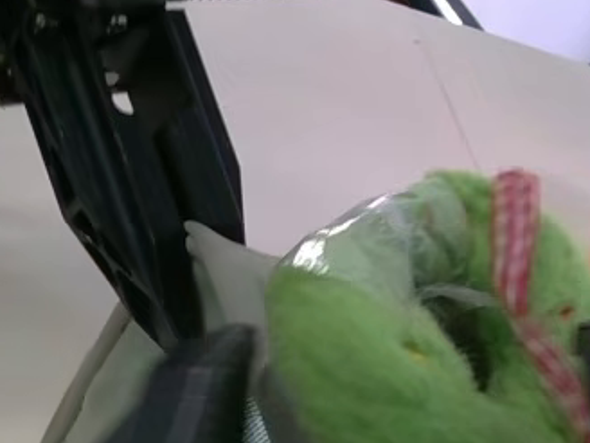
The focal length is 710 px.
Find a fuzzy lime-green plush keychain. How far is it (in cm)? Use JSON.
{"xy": [425, 407], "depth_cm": 9.6}
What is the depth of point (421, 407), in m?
0.095
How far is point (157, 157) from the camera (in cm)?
14.7
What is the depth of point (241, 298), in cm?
12.5
